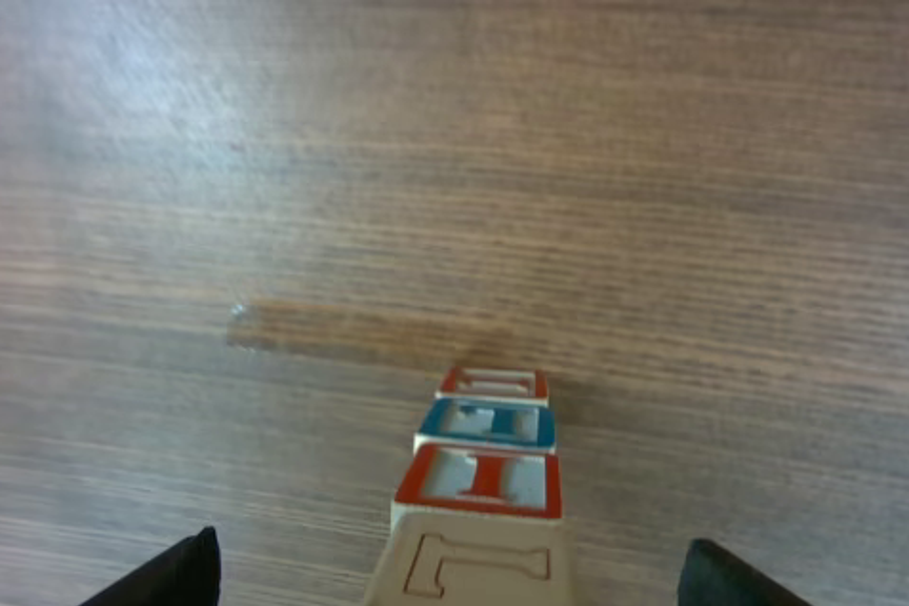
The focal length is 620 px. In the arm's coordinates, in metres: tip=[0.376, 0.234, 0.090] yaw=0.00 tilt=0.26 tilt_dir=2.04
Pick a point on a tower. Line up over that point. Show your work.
Tower: at (475, 500)
Where the gripper would land: (448, 568)
Error right in the picture: about 0.002 m
Error up in the picture: about 0.004 m
Picture right, in the arm's axes = (cos(yaw), sin(yaw)) = (cos(0.00), sin(0.00)) = (1.000, 0.000)
Picture up, in the arm's axes = (-sin(yaw), cos(yaw)) = (0.000, 1.000)
Move = error right * picture right + error up * picture up = 0.002 * (1.000, 0.000) + 0.004 * (0.000, 1.000) = (0.002, 0.004) m
New position = tip + move = (0.376, 0.234) + (0.002, 0.004) = (0.378, 0.238) m
Length of the move = sqrt(0.002^2 + 0.004^2) = 0.004 m
Lined up before moving (within 0.02 m)? 0.004 < 0.02, so yes
